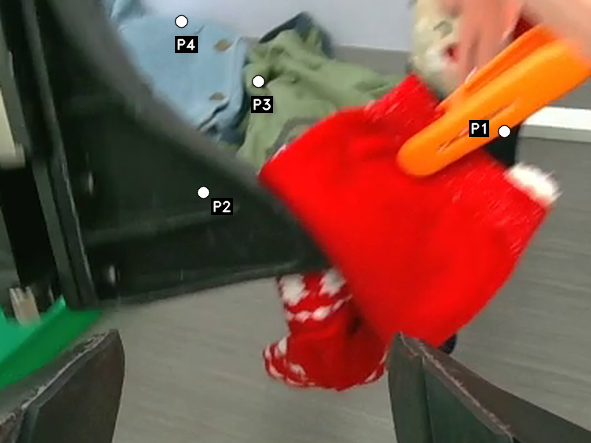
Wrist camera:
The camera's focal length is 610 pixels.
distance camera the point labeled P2 It's 19.0 centimeters away.
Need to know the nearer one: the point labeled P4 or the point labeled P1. Going with the point labeled P1.
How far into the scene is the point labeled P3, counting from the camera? It's roughly 73.4 centimeters from the lens.
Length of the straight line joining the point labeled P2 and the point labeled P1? Approximately 9.3 centimeters.
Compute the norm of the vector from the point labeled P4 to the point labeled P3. That's roughly 19.5 centimeters.
